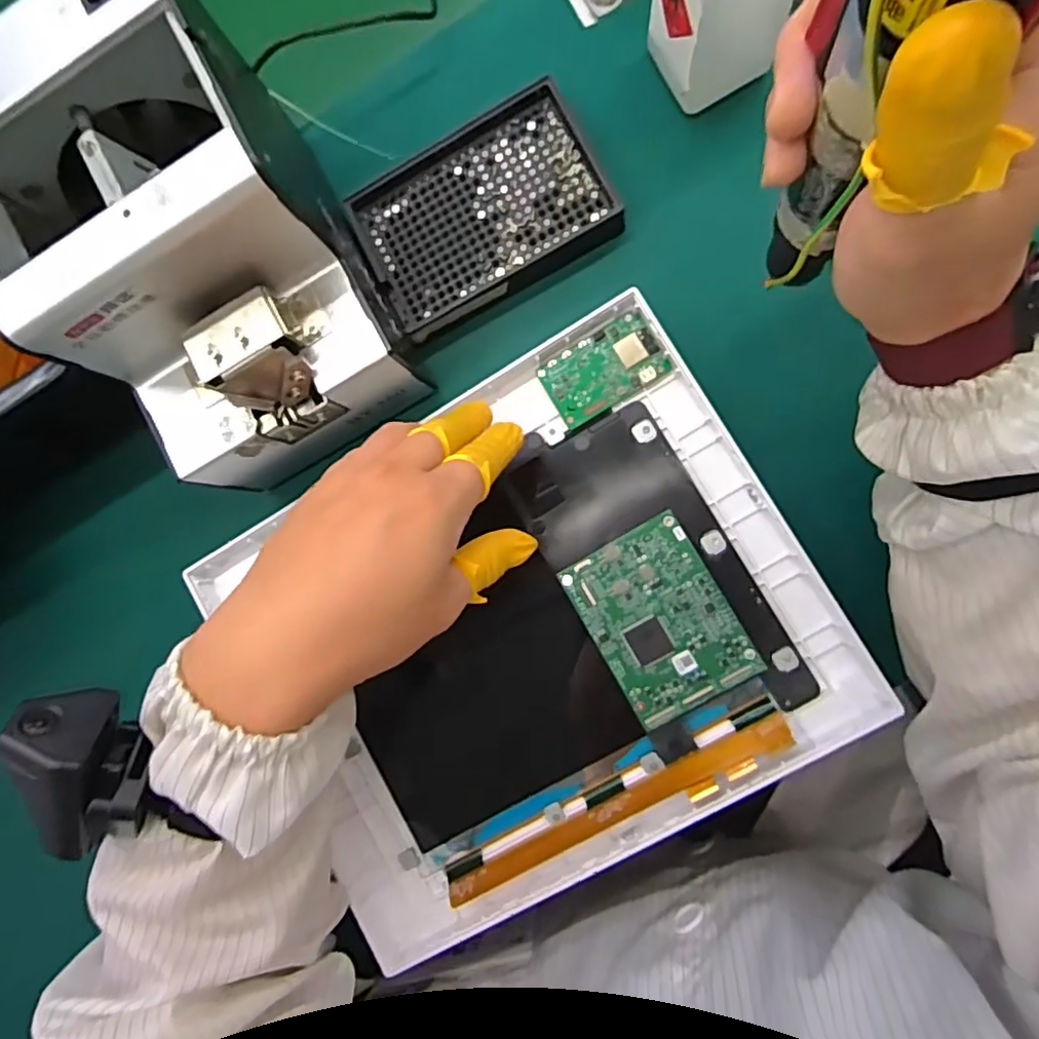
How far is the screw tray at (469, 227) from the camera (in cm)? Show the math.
Edges: (373, 275), (590, 152)
Actual span ≈ 14.5 cm
Span in pixels = √((590 − 373)² + (275 − 152)²) = 249 px
Focal length ≈ 610 px
Depth = focal length × actual span / span in pixels = 610 × 14.5 / 249 = 35.5 cm
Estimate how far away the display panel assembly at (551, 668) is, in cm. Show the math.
Edges: (337, 944), (851, 623)
Actual span ≈ 33.9 cm
Span in pixels = √((851 − 337)² + (944 − 623)²) = 606 px
Depth = focal length × actual span / span in pixels = 610 × 33.9 / 606 = 34.1 cm
